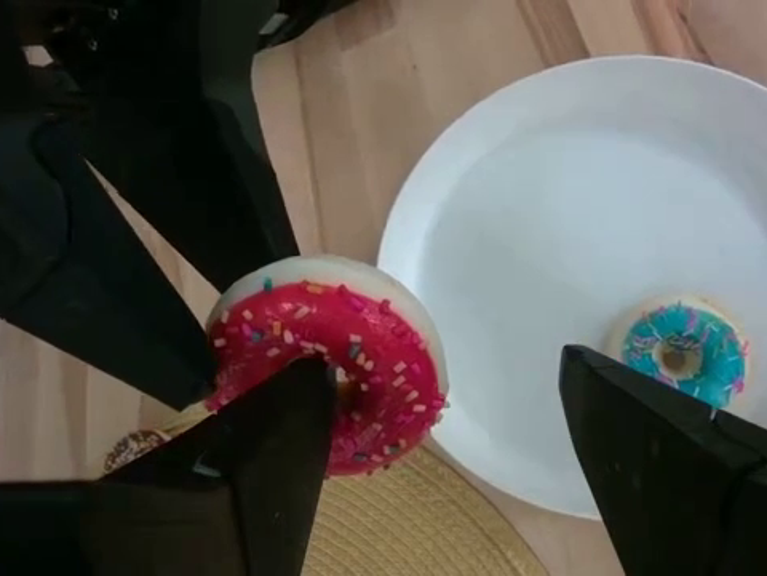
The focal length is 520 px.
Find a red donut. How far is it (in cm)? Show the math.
Pixel: (318, 304)
Edges: (220, 299), (438, 417)
Apparent size = √((438 − 220)² + (417 − 299)²) = 248 px
Actual size ≈ 4.7 cm
Distance = focal length × actual size / apparent size = 520 × 4.7 / 248 = 9.9 cm
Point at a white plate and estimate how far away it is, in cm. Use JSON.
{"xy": [633, 181], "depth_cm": 23.7}
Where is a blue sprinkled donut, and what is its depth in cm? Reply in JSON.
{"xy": [676, 341], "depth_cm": 19.9}
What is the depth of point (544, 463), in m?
0.22
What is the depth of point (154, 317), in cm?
8.5
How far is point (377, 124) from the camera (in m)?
0.30
